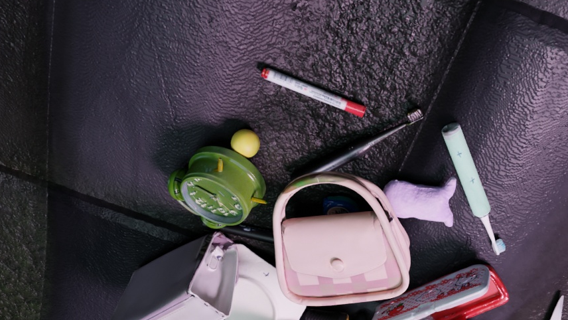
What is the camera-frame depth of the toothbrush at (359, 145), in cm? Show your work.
Opposite edges: (294, 178), (421, 111)
Real span across the view ≈ 19.9 cm
Span in the image = sqrt((421 - 294)^2 + (178 - 111)^2) = 144 px
Focal length ≈ 610 px
Depth = focal length * real span / span in the image = 610 * 19.9 / 144 = 84.3 cm
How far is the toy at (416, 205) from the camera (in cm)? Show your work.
Opposite edges: (383, 191), (455, 191)
Real span across the view ≈ 10.2 cm
Span in the image = 455 - 383 = 72 px
Depth = focal length * real span / span in the image = 610 * 10.2 / 72 = 86.4 cm
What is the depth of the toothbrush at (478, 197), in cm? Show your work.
Opposite edges: (448, 123), (498, 255)
Real span across the view ≈ 19.9 cm
Span in the image = sqrt((498 - 448)^2 + (255 - 123)^2) = 141 px
Depth = focal length * real span / span in the image = 610 * 19.9 / 141 = 86.1 cm
